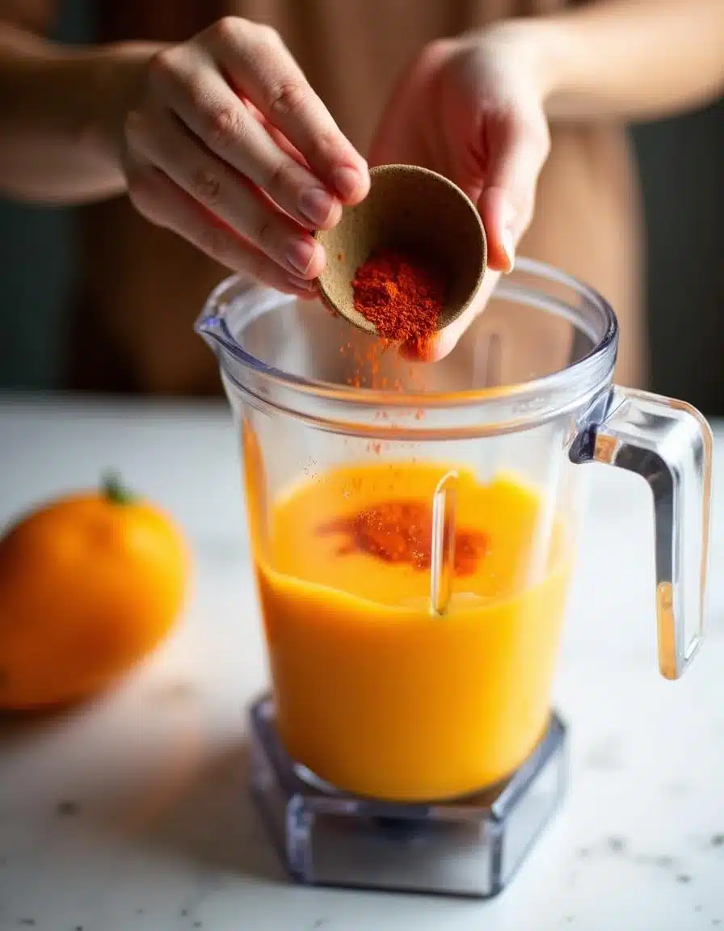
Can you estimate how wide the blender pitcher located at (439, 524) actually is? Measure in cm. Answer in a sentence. The width of the blender pitcher located at (439, 524) is 20.5 cm.
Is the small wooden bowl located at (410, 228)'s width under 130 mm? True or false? True
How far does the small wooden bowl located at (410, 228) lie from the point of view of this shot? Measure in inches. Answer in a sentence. The small wooden bowl located at (410, 228) lies at roughly 24.2 in from the camera.
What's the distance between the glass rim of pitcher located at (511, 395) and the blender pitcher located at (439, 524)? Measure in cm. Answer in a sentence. The distance of the glass rim of pitcher located at (511, 395) from the blender pitcher located at (439, 524) is about 6.7 cm.
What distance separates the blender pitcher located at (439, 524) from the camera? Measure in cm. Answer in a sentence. The blender pitcher located at (439, 524) is at a depth of 61.5 cm.
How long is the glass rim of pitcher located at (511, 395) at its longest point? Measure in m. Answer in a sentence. The estimate for the length of the glass rim of pitcher located at (511, 395) is 0.148 m.
